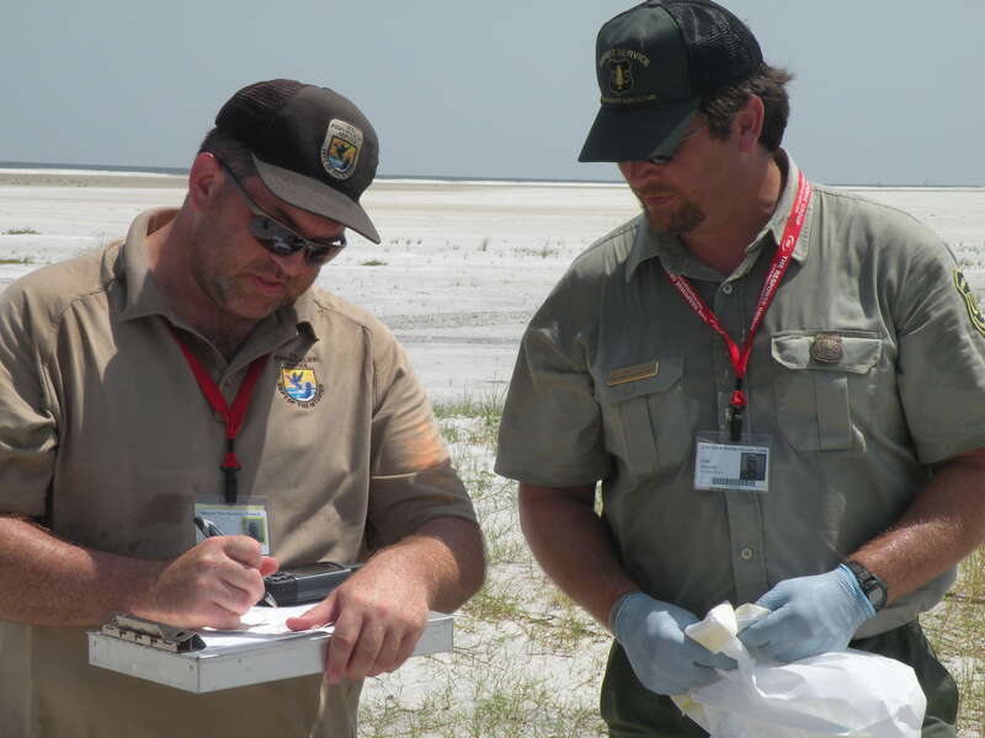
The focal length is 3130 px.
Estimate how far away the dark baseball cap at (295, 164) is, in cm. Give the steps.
Edge pixels: (222, 105), (379, 242)
Actual span ≈ 24.0 cm
Span in the image = √((379 - 222)² + (242 - 105)²) = 208 px
Distance from the camera = focal length × actual span / span in the image = 3130 × 24.0 / 208 = 361.2 cm
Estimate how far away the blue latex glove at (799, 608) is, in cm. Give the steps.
Edge pixels: (740, 639), (872, 603)
Actual span ≈ 15.5 cm
Span in the image = √((872 - 740)² + (639 - 603)²) = 137 px
Distance from the camera = focal length × actual span / span in the image = 3130 × 15.5 / 137 = 354.1 cm
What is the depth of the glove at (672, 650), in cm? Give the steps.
Edge pixels: (624, 595), (701, 687)
Actual span ≈ 13.6 cm
Span in the image = √((701 - 624)² + (687 - 595)²) = 120 px
Distance from the camera = focal length × actual span / span in the image = 3130 × 13.6 / 120 = 354.7 cm
